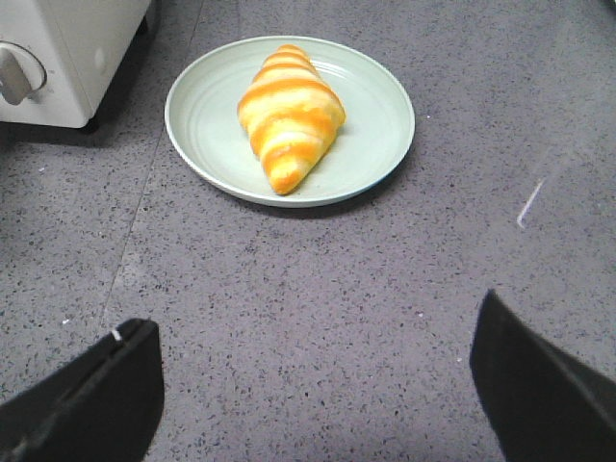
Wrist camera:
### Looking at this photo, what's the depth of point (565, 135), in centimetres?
41.8 cm

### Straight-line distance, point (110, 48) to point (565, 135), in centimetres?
38.6 cm

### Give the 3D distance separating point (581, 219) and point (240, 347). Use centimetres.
27.0 cm

